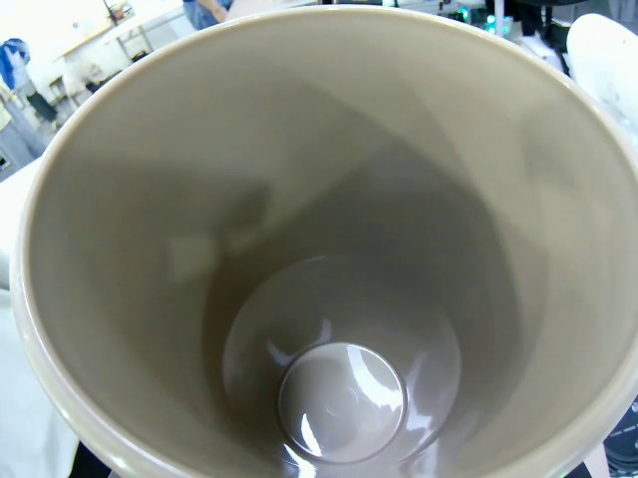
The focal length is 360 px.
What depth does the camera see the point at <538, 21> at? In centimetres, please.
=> Estimated at 158.6cm.
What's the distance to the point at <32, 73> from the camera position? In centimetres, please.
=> 283.7cm, roughly.
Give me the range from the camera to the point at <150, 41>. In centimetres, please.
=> Its depth is about 256.3cm.
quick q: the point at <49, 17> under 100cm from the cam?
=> no
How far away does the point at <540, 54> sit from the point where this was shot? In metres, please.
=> Approximately 1.346m.
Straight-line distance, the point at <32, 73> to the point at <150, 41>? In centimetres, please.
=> About 182.9cm.
